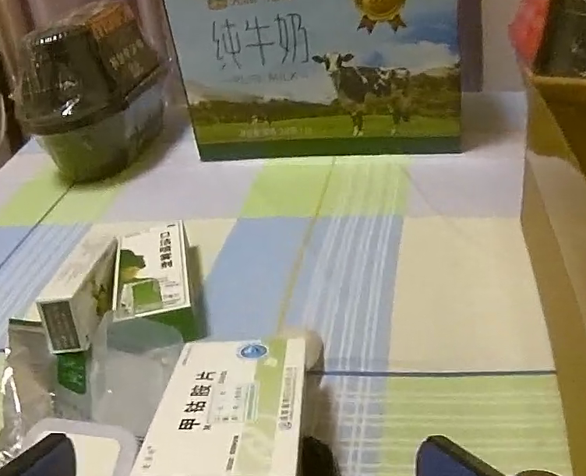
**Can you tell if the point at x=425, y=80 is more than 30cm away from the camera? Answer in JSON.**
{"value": true}

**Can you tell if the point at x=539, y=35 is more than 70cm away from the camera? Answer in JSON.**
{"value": false}

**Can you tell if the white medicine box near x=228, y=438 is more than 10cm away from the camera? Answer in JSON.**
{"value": true}

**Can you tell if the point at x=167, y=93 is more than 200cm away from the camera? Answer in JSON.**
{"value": false}

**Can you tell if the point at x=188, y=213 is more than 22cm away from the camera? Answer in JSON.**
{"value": true}

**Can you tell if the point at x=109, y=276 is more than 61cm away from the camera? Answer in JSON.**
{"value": false}

